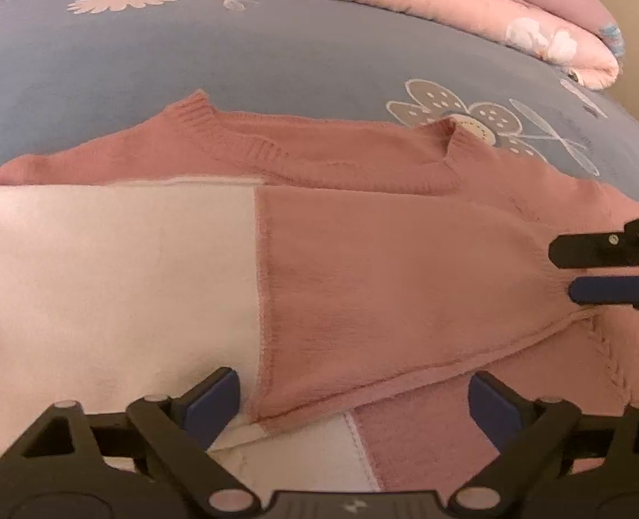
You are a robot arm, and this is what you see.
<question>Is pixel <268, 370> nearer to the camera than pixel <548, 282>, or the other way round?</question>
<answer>pixel <268, 370></answer>
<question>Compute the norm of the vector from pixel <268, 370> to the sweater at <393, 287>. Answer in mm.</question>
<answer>78 millimetres</answer>
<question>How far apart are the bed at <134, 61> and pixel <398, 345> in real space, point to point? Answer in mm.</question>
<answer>319 millimetres</answer>
